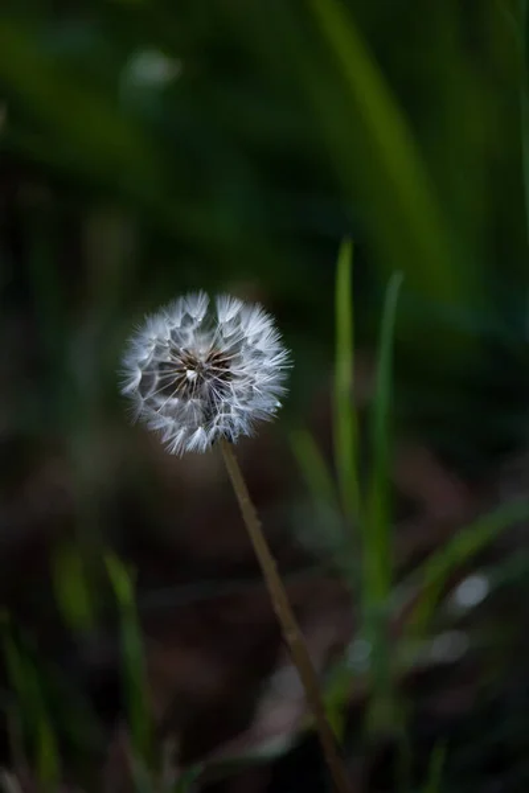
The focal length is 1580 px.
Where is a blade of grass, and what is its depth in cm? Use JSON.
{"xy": [378, 524], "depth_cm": 39.3}
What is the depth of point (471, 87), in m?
0.531
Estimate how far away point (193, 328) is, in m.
0.353
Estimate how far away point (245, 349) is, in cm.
34.5
